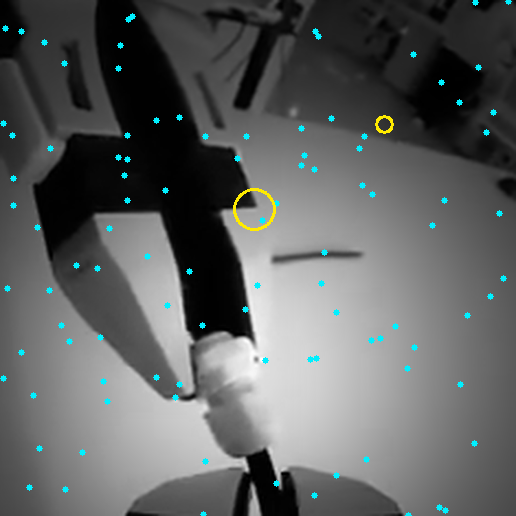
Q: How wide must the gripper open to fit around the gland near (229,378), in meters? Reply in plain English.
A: Best guess: 0.014 metres.
